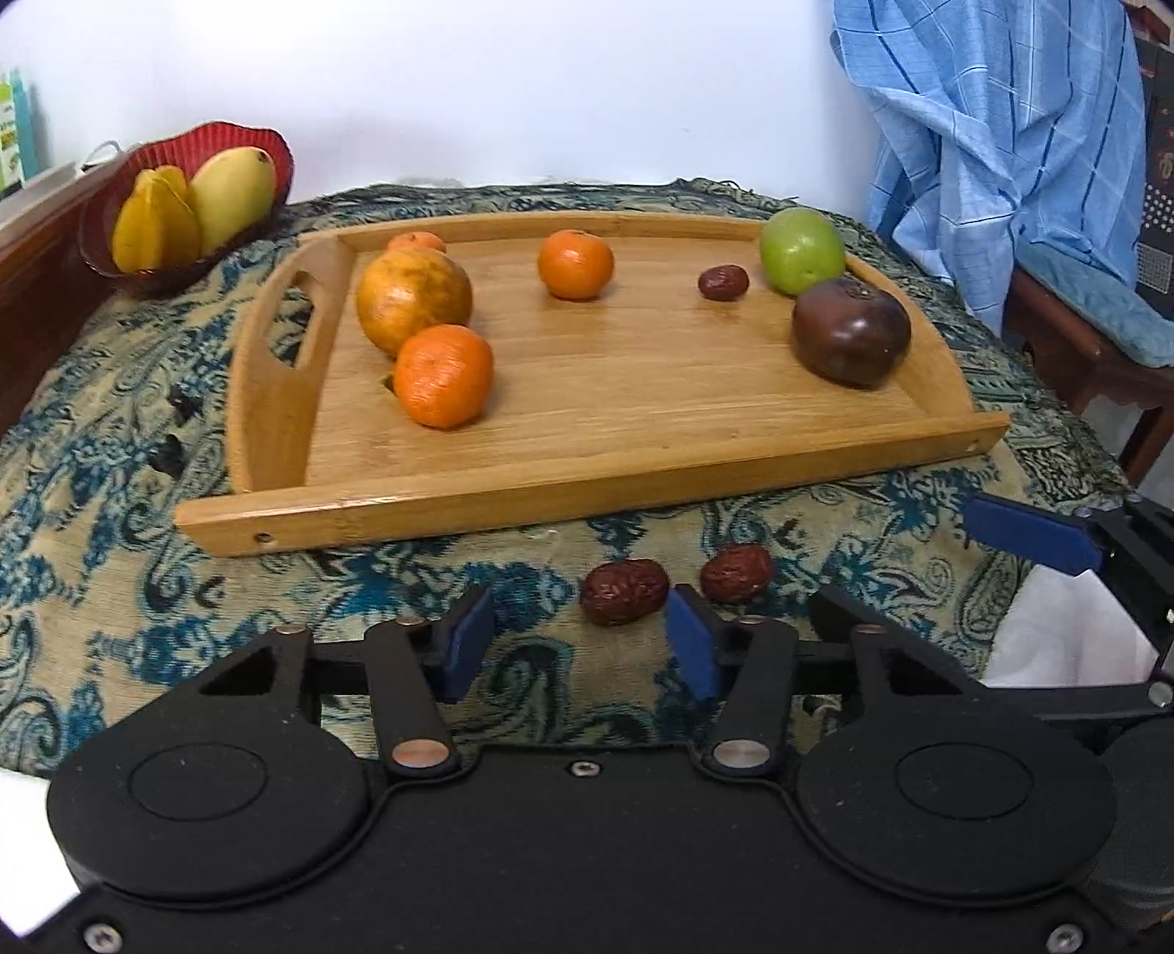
width of the tangerine at (577, 263) in scene: 4.1 cm
d(the green fruit at (800, 249), the wooden tray at (646, 395)): 15.7 cm
the big orange at (413, 289) vs the green fruit at (800, 249) nearer: the big orange
spatial distance the tangerine at (577, 263) to the big orange at (413, 289): 9.7 cm
